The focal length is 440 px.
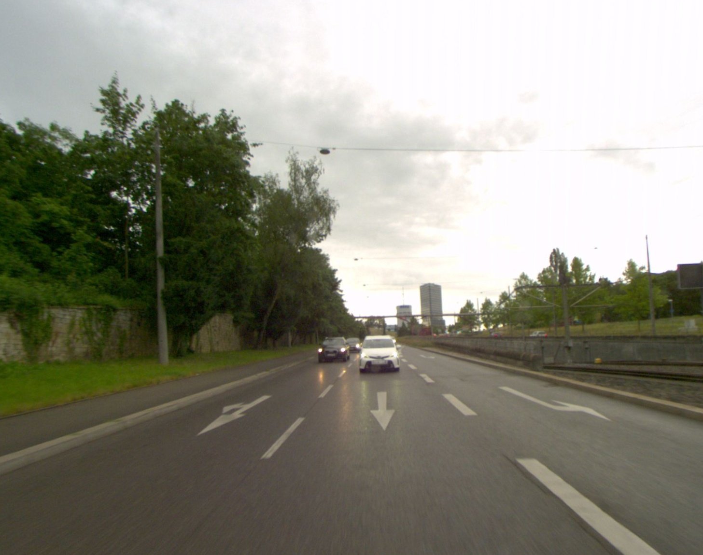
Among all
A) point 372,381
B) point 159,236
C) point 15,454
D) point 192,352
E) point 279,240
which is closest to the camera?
point 15,454

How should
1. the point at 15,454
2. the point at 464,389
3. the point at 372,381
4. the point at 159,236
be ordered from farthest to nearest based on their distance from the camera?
the point at 159,236, the point at 372,381, the point at 464,389, the point at 15,454

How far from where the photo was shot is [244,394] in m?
13.5

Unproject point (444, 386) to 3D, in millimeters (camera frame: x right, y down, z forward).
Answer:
(2903, 3378, 13126)

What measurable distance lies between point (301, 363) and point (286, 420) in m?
18.3

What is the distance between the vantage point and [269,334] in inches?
1742

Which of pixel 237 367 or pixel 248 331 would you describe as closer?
pixel 237 367

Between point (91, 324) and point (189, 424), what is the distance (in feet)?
43.5

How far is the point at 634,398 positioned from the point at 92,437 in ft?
35.2

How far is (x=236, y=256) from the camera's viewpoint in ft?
97.1

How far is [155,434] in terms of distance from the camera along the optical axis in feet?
26.2

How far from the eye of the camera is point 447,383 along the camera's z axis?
546 inches

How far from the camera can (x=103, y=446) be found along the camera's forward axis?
7.23 meters

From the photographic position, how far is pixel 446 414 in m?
8.60

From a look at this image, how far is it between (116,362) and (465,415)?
18.0 m

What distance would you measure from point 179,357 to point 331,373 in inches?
365

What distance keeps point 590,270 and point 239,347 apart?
200 feet

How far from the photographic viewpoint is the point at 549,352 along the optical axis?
50252 millimetres

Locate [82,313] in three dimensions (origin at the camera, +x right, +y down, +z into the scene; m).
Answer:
(-11.14, 1.64, 19.11)

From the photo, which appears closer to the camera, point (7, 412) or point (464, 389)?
point (7, 412)

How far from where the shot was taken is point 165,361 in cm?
2075

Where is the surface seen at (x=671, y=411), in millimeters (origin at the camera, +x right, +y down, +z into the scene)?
(5732, 2381, 7219)
